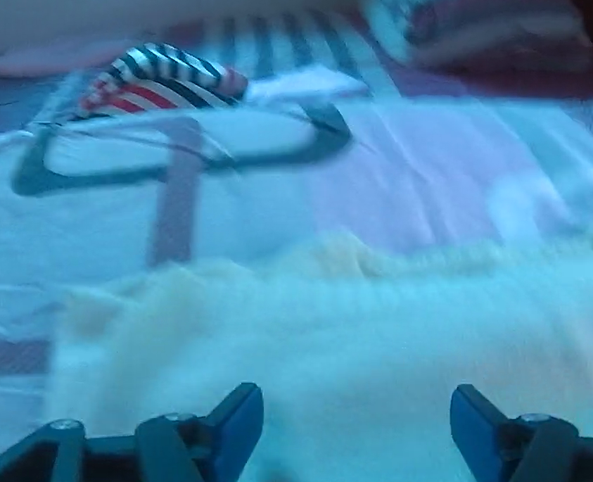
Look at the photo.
- What's the range from the camera to pixel (121,274)? A rough figure will do.
- The camera is 0.26 m from pixel (121,274).
- What's the range from the camera to pixel (388,82)? A rough figure will do.
- The camera is 1.15 m from pixel (388,82).
- What's the range from the camera to pixel (512,170)? A rough figure will do.
- The camera is 0.32 m from pixel (512,170).
- What's the range from the camera to pixel (404,307)? A rough figure will do.
- The camera is 0.23 m from pixel (404,307).
- What's the range from the camera to pixel (145,239)? A rough figure will do.
- The camera is 0.28 m from pixel (145,239).
- What's the range from the camera to pixel (24,454)? A rough figure will do.
- The camera is 0.08 m from pixel (24,454).
- For this image, determine the depth of pixel (360,77). A rough figure will do.
- I'd say 1.18 m.
